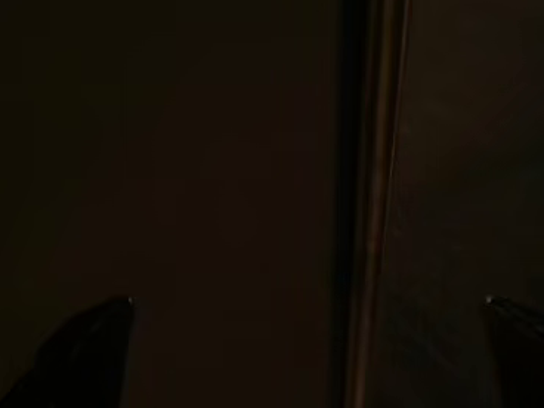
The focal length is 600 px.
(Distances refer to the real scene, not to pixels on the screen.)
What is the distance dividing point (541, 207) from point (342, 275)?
2.22 inches

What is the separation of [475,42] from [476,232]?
0.151 feet

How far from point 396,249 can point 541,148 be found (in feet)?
0.15

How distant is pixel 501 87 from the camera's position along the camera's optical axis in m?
0.13

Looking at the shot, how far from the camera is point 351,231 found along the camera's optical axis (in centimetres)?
16.1

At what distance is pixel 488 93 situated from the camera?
0.421 feet

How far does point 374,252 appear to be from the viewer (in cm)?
16.1

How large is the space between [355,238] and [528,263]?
0.04 m

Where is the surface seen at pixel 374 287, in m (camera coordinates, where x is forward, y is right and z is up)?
(0.167, 0.029, -0.023)

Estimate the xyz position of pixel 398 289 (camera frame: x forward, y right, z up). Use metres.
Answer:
(0.165, 0.035, -0.023)

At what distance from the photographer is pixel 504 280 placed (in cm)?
14.5

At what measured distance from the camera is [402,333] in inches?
6.78

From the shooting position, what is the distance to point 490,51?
12.4 cm

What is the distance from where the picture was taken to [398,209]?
152mm

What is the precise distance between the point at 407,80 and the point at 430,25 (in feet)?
0.04

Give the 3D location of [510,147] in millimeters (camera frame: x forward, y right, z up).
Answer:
(132, 52, 12)

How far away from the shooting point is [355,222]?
15.9cm

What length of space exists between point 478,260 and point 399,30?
0.196 ft
